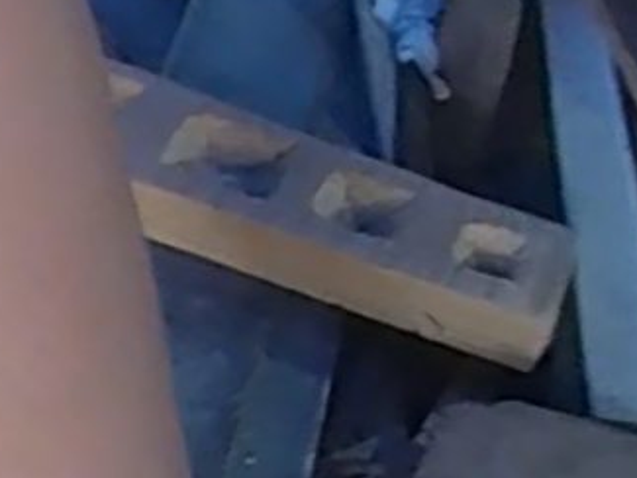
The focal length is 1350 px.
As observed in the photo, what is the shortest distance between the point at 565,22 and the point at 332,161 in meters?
0.174

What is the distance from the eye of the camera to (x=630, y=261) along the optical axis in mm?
491

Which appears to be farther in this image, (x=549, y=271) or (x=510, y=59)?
(x=510, y=59)

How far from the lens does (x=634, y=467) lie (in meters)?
0.413

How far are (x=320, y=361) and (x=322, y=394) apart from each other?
0.013 m

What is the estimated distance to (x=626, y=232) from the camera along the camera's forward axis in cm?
51.1

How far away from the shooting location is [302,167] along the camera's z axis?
491 millimetres

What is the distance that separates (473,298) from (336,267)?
48 millimetres

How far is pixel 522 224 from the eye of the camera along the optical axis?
0.482 m

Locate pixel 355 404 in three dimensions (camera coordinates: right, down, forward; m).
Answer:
(0.013, 0.057, 0.473)

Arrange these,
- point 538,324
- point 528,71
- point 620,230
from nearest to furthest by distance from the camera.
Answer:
point 538,324
point 620,230
point 528,71

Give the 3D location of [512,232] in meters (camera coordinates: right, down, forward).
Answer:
(0.068, -0.002, 0.479)

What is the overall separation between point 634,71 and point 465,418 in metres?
0.215

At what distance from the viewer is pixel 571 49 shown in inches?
23.63

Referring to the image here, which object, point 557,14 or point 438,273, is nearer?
point 438,273

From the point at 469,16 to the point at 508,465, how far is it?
256mm

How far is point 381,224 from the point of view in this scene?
1.573 ft

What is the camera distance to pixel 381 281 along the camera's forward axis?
0.462 meters

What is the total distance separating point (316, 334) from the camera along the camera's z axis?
47.2 cm

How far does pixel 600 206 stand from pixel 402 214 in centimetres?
9.1

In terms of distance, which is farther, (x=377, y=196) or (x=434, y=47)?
(x=434, y=47)

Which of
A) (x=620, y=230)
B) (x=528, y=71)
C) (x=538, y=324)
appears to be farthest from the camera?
(x=528, y=71)

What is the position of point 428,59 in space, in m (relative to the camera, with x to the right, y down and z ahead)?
(0.048, -0.079, 0.601)
